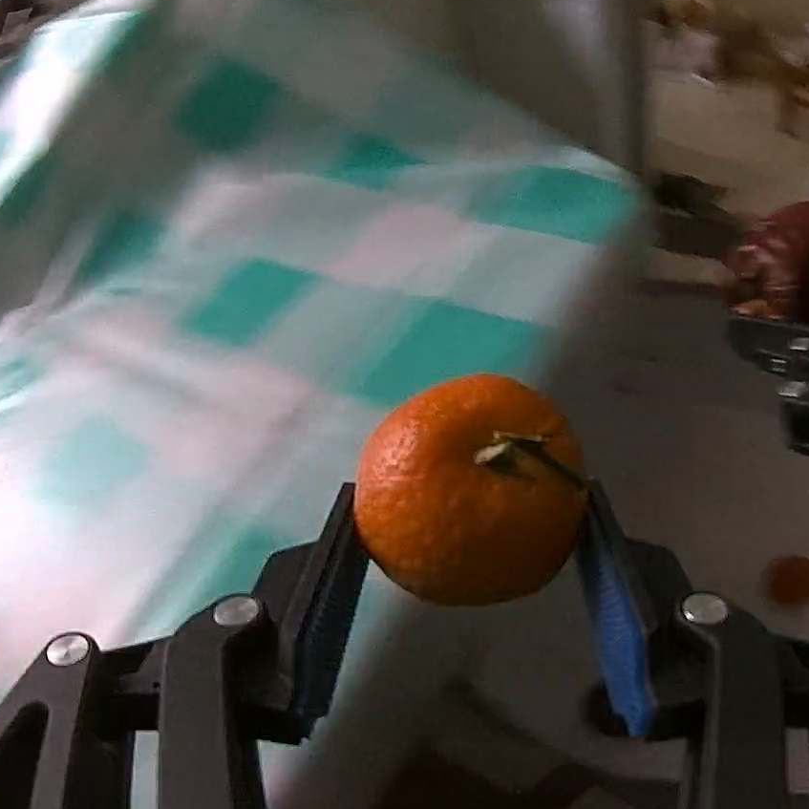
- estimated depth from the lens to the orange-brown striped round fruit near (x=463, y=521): 9.3 cm.
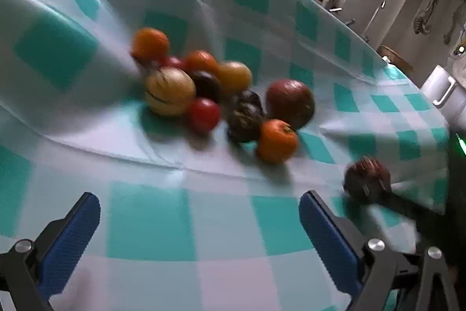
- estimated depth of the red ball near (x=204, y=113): 22.4 cm.
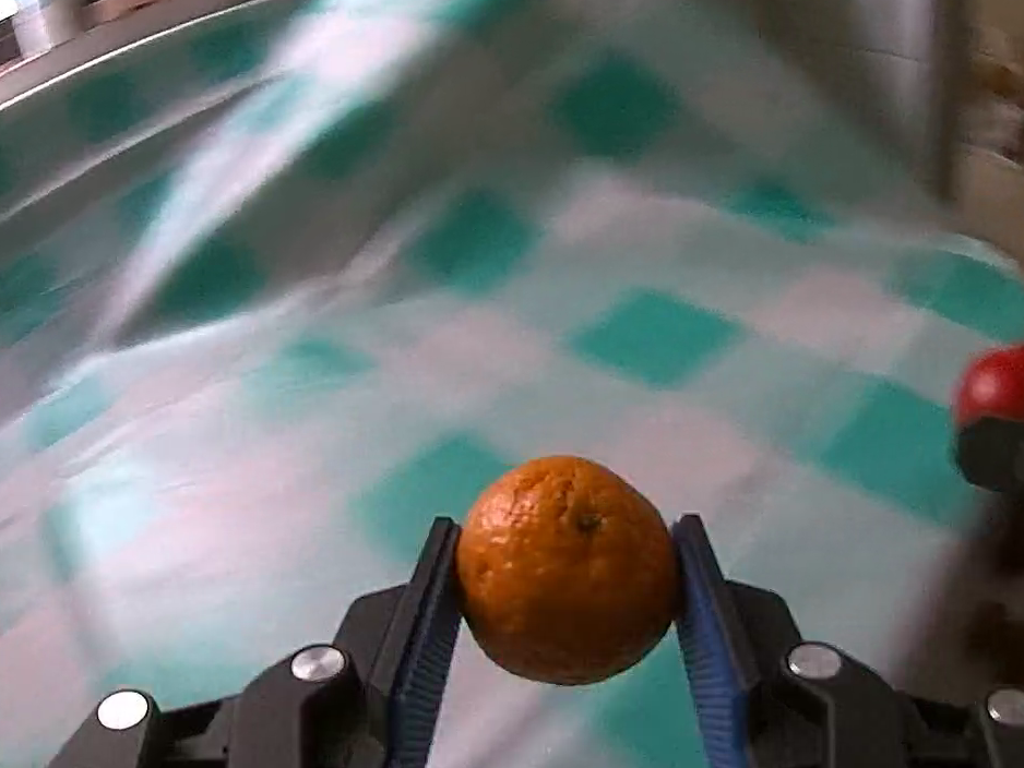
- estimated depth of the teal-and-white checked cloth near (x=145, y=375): 31.0 cm.
